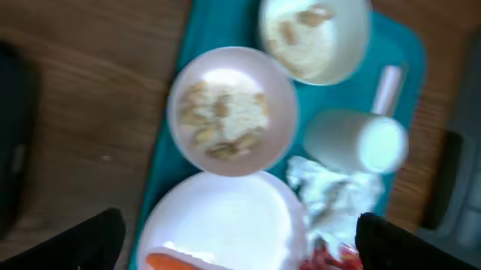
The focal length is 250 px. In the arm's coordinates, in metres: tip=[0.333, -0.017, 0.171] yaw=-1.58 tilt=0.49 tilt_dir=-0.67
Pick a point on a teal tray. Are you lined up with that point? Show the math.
Teal tray: at (222, 25)
Where the gripper would land: (195, 162)
Offset right in the image ≈ 0.034 m
Offset up in the image ≈ 0.136 m
Image right, in the arm's axes = (cos(yaw), sin(yaw)) = (cos(-1.58), sin(-1.58)) = (-0.009, -1.000)
Image up, in the arm's axes = (-sin(yaw), cos(yaw)) = (1.000, -0.009)
Move = offset right · image right + offset up · image up = 0.034 · (-0.009, -1.000) + 0.136 · (1.000, -0.009) = (0.136, -0.035) m
New position = tip + move = (0.333, -0.017) + (0.136, -0.035) = (0.469, -0.052) m
Distance to move = √(0.136² + (-0.035)²) = 0.140 m
Lined up (within 0.02 m)? 0.140 ≥ 0.02, so no
